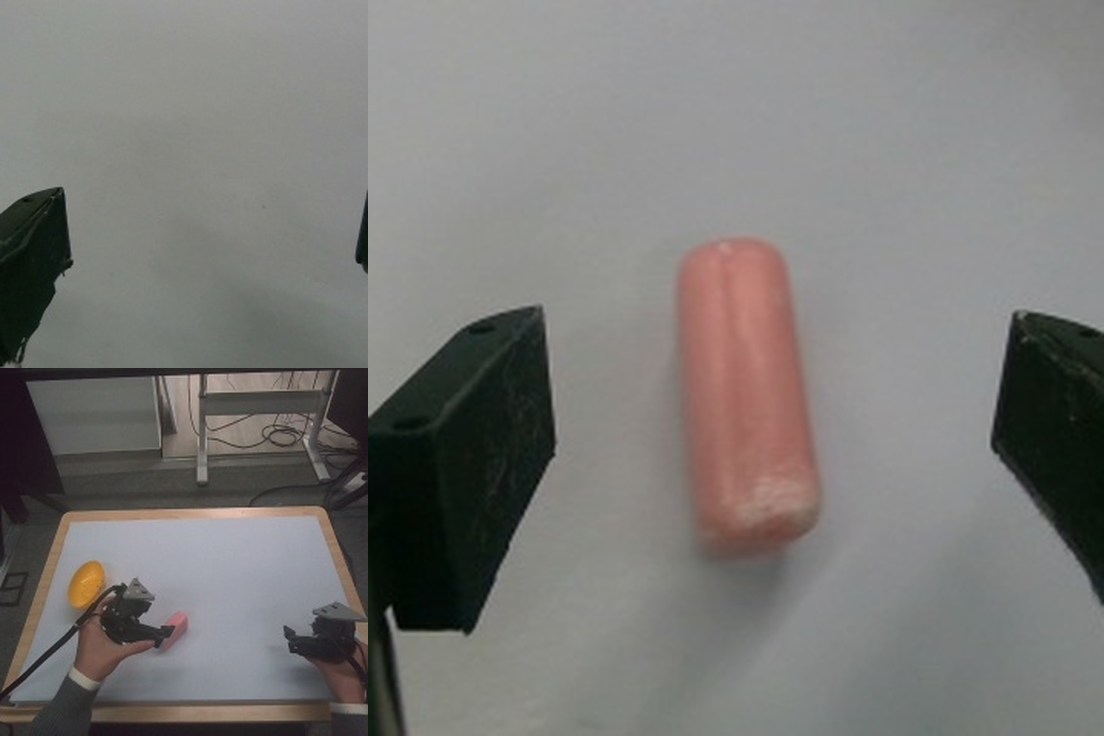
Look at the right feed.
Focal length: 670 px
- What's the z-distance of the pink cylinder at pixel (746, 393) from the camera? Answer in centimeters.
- It's about 15.5 cm away.
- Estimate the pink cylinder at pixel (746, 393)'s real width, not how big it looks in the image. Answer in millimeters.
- Close to 31 mm.
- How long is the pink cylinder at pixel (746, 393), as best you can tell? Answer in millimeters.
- I'd put the pink cylinder at pixel (746, 393) at 77 mm.
